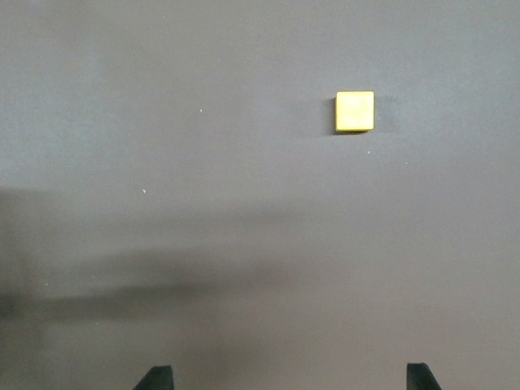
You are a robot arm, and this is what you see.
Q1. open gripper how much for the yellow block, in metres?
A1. About 0.050 meters across.

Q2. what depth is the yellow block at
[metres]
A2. That's 0.542 meters.

